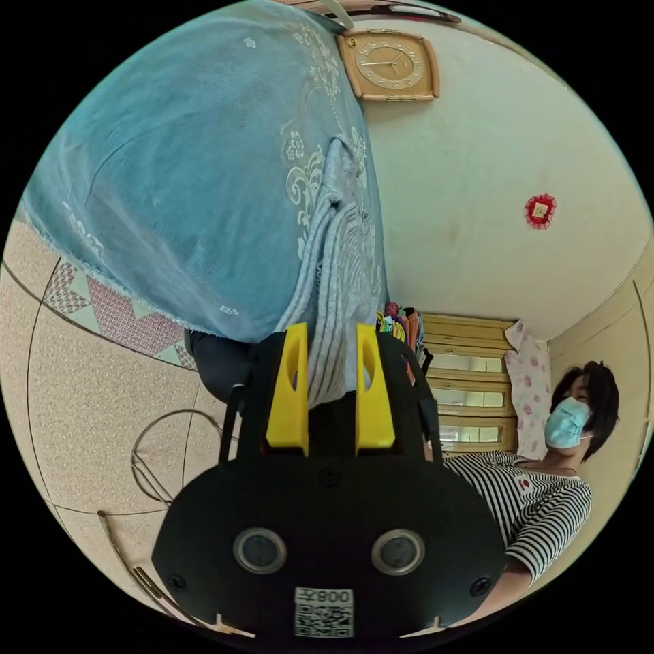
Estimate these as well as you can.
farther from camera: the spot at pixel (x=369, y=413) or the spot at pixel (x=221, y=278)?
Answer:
the spot at pixel (x=221, y=278)
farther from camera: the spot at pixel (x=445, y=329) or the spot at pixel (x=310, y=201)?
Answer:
the spot at pixel (x=445, y=329)
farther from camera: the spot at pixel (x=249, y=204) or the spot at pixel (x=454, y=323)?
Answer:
the spot at pixel (x=454, y=323)
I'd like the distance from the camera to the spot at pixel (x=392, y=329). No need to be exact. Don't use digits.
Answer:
nine hundred thirty-four millimetres
